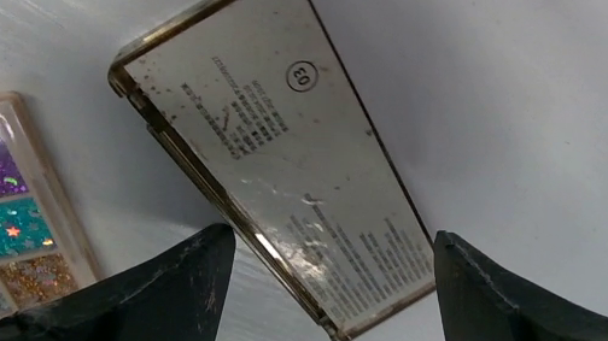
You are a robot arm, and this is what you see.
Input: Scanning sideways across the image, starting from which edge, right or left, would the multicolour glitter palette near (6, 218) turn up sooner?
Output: Left
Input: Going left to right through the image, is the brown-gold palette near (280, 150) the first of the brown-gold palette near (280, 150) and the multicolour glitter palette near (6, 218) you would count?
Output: No
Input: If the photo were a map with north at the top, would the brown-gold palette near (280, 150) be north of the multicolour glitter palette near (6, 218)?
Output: Yes
